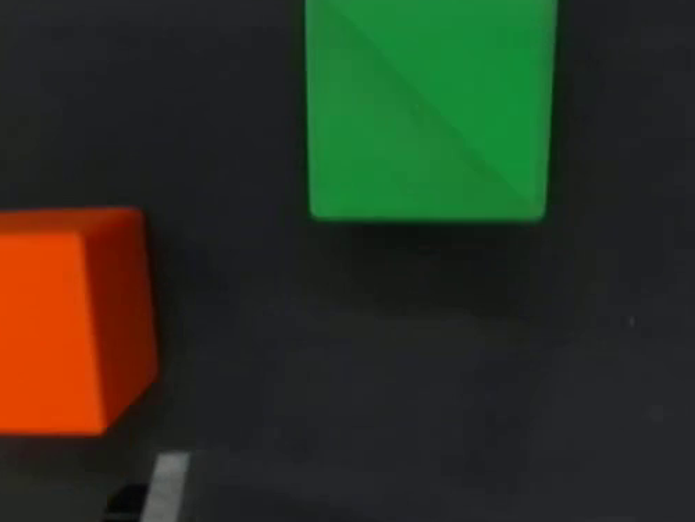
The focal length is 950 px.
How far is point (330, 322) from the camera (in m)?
0.263
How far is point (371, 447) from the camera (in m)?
0.271
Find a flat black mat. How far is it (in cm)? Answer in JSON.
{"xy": [660, 345], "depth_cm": 24.9}
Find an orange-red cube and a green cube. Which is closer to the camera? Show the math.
Orange-red cube: at (21, 323), depth ≈ 22.2 cm
Green cube: at (431, 95), depth ≈ 19.3 cm
Comparison: 19.3 < 22.2
Answer: green cube
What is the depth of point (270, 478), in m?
0.279
